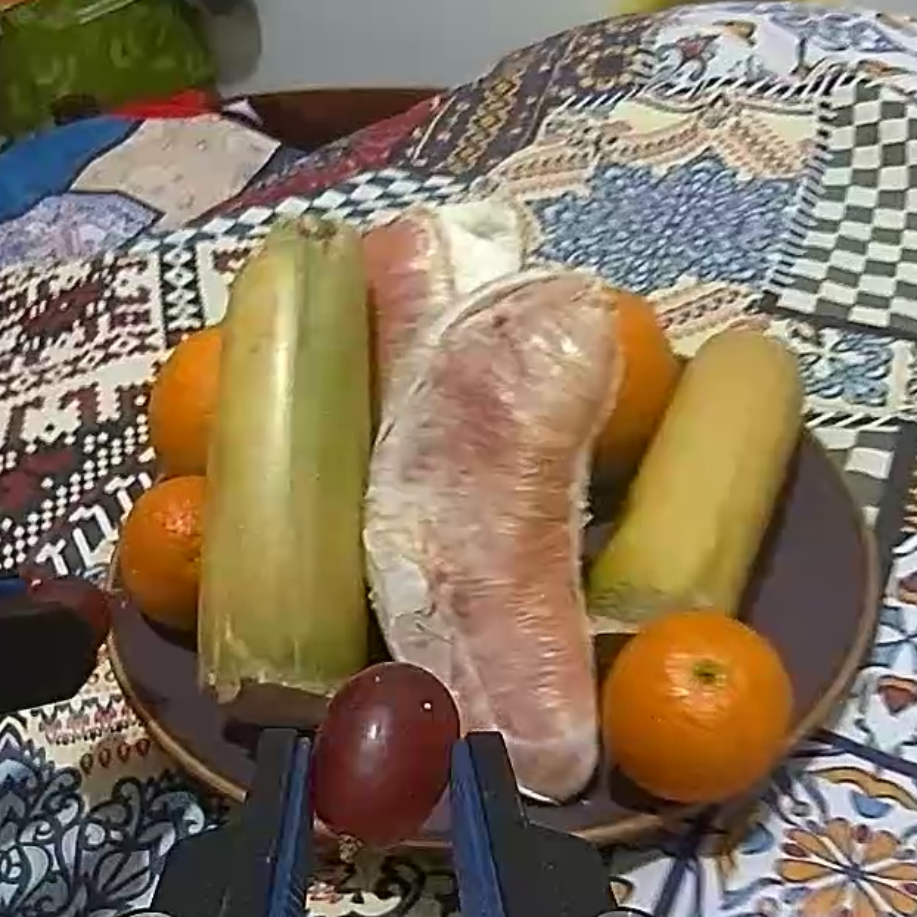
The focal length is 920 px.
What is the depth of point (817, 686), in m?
0.169
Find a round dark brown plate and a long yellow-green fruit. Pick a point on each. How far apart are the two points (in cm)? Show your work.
Round dark brown plate: at (810, 599), depth ≈ 19.2 cm
Long yellow-green fruit: at (286, 619), depth ≈ 17.4 cm
Gap across the image ≈ 11.6 cm
Depth gap = 19.2 − 17.4 = 1.8 cm
Total distance = √(gap across the image² + depth gap²) = √(11.6² + 1.8²) = 11.7 cm
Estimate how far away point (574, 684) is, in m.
0.167
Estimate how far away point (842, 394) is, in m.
0.279
